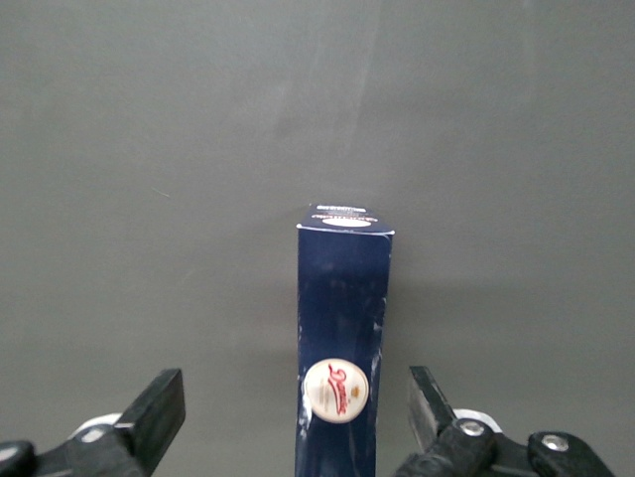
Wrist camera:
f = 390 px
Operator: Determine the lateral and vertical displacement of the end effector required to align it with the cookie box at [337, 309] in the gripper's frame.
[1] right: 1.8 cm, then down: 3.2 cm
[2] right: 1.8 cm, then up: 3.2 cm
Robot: 2
